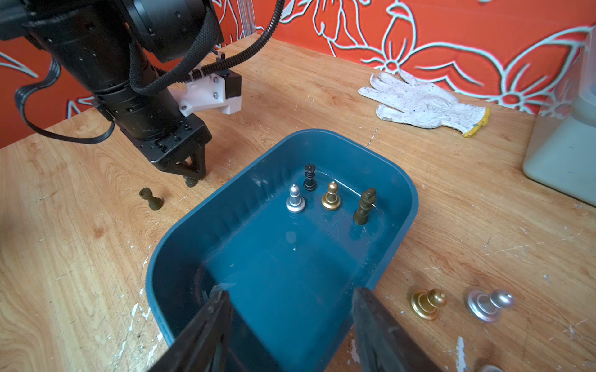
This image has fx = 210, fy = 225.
Operator: What's the left-right separation from the fingertips to the teal storage box at (244, 206)? (Unit: cm)
Robot: left 6.0 cm
Operator: how far is the teal storage box at (244, 206) in front of gripper along the direction its pointing
(Unit: cm)
Robot: 15.7 cm
